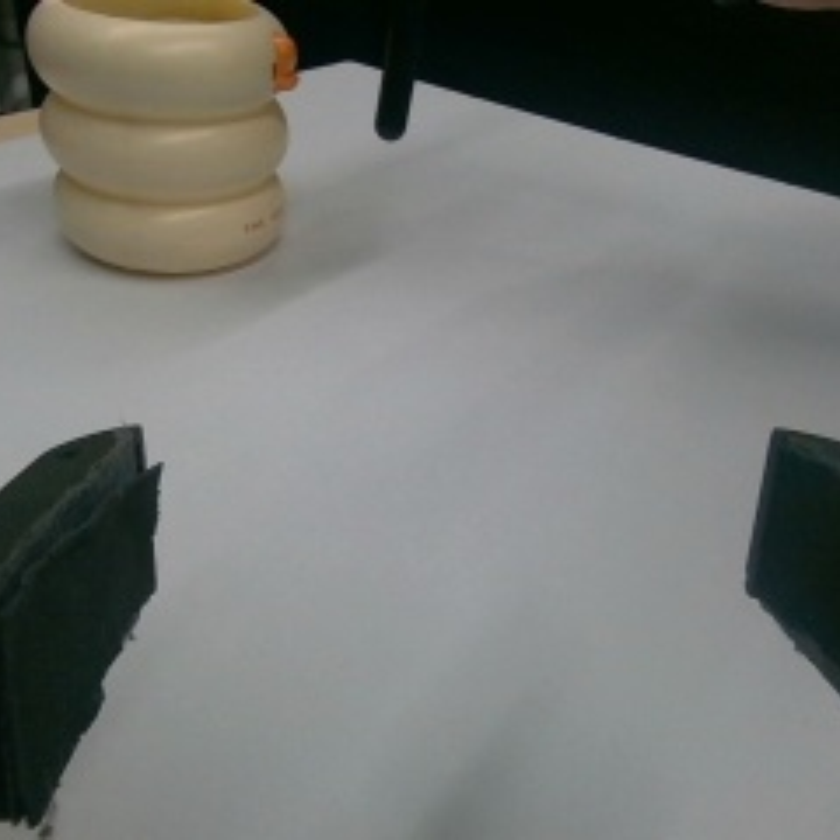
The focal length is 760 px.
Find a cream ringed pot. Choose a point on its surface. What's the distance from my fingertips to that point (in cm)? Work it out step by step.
Where the fingertips would meet: at (449, 470), depth: about 11.4 cm
Cream ringed pot: at (166, 71), depth: about 27.4 cm
Ahead = object depth - fingertip depth = 27.4 - 11.4 = 16.0 cm
Right of the fingertips: about -8.9 cm
Down from the fingertips: about -13.4 cm
Straight-line distance = sqrt(ahead^2 + right^2 + down^2) = sqrt(16.0^2 + (-8.9)^2 + (-13.4)^2) = 22.7 cm
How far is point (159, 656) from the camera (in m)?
0.19
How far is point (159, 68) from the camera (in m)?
0.27
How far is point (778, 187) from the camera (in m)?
0.52
